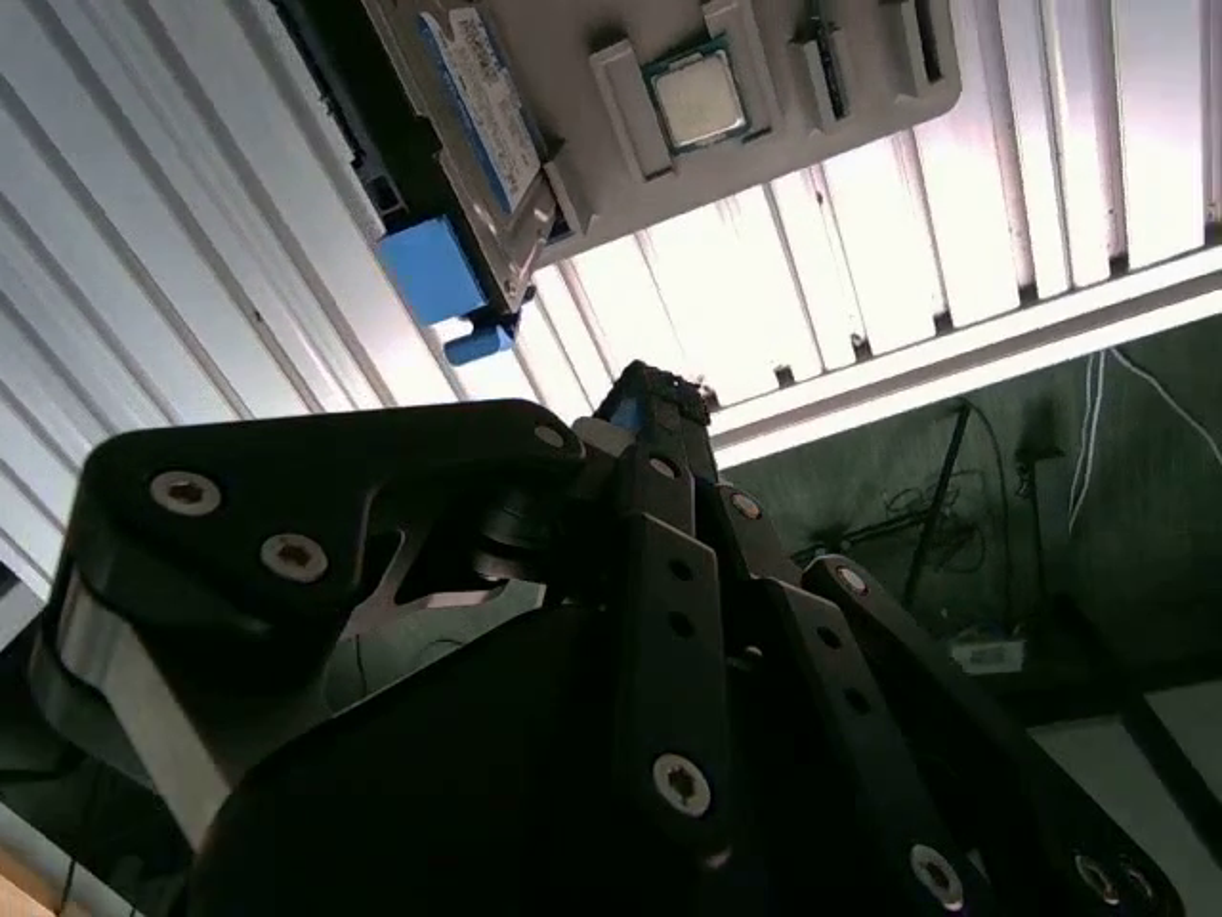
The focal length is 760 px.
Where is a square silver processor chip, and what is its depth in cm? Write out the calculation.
Location: (694, 90)
Endpoints: (685, 59), (713, 143)
Size in the image = sqrt((713 - 685)^2 + (143 - 59)^2) = 89 px
Actual size: about 3.4 cm
Depth = focal length * actual size / size in the image = 760 * 3.4 / 89 = 29.0 cm
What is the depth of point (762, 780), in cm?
7.8
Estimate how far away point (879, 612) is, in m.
0.11
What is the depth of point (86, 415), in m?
0.42
